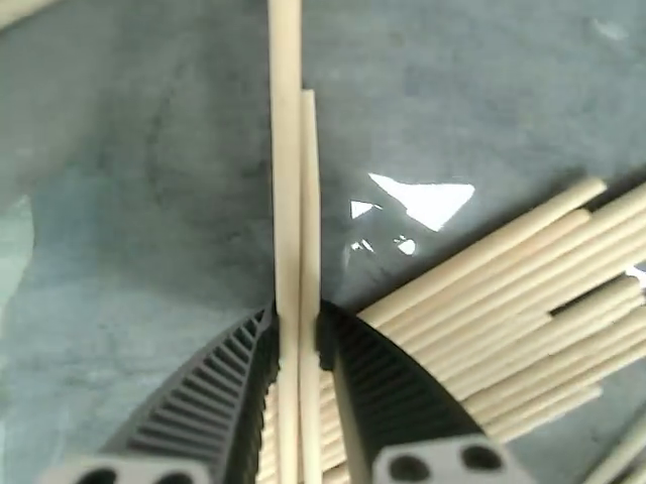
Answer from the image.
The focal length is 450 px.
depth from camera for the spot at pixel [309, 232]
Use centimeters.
Maybe 11.2 cm.
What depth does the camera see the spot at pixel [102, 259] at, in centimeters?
The camera is 11.1 cm from the spot at pixel [102, 259].
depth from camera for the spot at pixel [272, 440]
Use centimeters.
It's about 13.9 cm away.
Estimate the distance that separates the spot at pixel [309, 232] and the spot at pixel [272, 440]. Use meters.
About 0.069 m.
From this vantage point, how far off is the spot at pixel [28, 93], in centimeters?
Somewhere near 9.0 cm.
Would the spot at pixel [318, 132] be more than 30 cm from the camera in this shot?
No.
